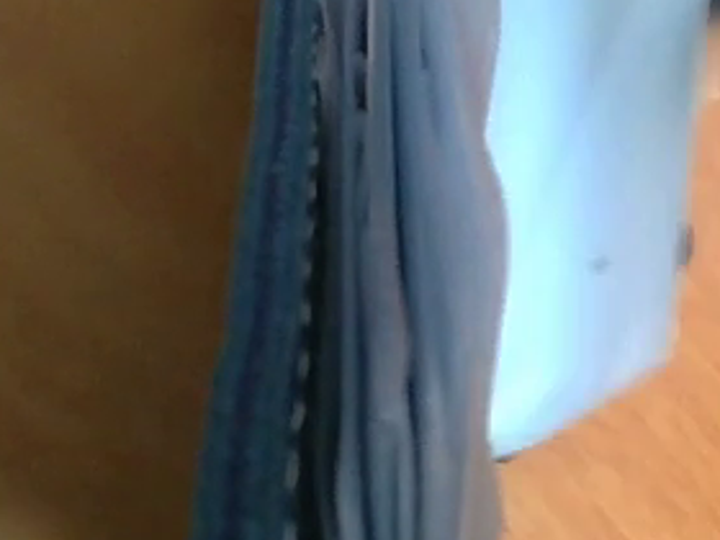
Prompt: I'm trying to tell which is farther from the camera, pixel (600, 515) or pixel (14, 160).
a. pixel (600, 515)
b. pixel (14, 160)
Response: a.

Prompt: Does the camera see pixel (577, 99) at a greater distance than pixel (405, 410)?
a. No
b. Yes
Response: b.

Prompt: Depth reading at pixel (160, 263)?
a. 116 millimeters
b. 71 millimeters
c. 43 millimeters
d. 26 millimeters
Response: a.

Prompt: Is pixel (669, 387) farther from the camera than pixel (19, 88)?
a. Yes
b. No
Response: a.

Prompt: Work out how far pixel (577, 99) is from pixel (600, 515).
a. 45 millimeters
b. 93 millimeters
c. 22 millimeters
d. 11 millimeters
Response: b.

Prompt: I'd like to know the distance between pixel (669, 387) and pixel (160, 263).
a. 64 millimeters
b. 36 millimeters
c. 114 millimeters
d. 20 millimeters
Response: c.

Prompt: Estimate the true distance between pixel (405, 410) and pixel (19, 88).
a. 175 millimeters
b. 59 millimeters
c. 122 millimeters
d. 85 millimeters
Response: b.

